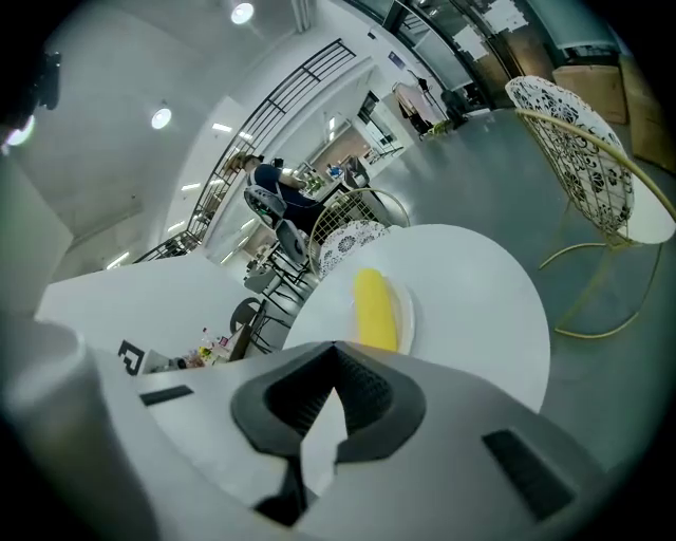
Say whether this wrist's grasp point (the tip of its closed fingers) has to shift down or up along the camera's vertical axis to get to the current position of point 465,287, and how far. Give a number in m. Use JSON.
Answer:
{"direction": "up", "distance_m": 0.027}

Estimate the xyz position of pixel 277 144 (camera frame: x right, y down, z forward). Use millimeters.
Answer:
(-1591, -3290, 3498)

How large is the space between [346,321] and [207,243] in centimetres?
638.9

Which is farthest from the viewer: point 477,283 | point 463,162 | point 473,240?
point 463,162

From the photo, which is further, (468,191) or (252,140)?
(252,140)

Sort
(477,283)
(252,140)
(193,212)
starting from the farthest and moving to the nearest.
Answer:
(193,212)
(252,140)
(477,283)

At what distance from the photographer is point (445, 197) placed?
4.907 ft

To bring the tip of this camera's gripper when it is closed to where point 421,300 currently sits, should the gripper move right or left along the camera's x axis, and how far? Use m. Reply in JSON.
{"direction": "right", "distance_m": 0.129}

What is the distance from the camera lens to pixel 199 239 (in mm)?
4728

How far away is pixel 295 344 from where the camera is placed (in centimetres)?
36.7

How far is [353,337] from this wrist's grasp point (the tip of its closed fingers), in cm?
17.5

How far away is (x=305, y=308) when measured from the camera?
45.0cm

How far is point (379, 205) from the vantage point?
229.3 centimetres

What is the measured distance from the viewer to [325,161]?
192.45 inches

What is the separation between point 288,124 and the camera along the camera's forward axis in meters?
3.232

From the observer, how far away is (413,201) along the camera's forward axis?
6.226ft

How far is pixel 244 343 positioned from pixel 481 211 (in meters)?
2.049

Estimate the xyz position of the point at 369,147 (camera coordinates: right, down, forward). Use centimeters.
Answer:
(111.5, -416.5, 472.5)

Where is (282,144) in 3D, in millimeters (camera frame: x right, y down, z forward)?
(-1444, -3277, 3510)

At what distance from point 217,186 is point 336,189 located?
4635 mm

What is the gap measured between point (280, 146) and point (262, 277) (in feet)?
12.188

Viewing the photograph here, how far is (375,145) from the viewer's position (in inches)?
183.67

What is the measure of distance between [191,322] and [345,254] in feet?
9.605

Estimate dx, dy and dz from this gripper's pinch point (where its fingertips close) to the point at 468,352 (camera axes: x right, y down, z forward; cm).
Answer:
(14.1, 3.4, 1.8)

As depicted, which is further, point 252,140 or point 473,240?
point 252,140

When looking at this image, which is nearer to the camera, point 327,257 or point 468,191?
point 327,257

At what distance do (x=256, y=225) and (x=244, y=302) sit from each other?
11.937ft
